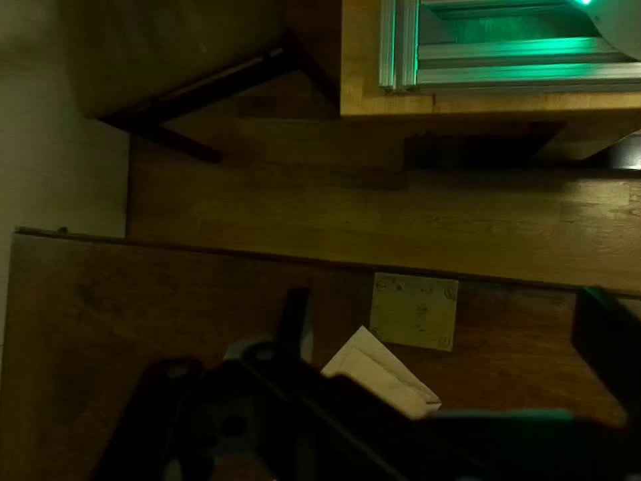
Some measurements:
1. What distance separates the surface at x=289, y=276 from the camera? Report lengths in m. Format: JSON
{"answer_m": 0.495}
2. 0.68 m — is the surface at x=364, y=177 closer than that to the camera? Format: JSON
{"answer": false}
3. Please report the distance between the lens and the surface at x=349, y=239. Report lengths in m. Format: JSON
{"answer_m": 1.274}
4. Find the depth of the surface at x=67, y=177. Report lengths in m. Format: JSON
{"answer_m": 1.181}
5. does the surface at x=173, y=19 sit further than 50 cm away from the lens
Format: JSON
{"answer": true}
